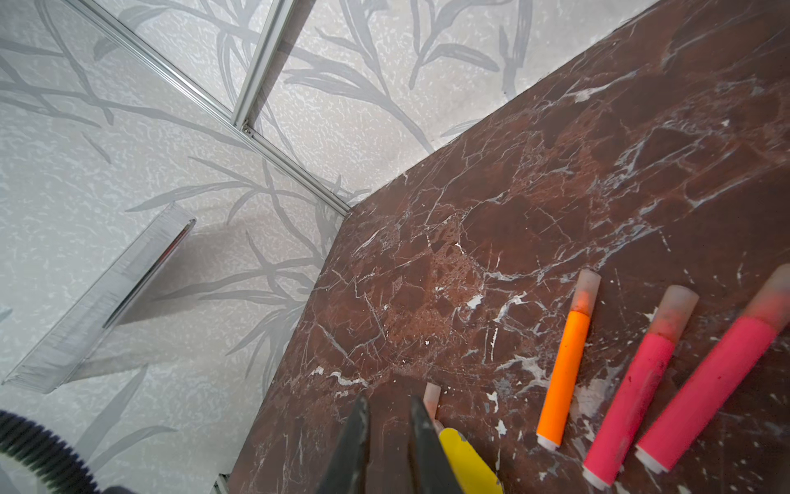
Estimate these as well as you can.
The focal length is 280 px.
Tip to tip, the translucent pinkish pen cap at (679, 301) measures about 3.5 centimetres.
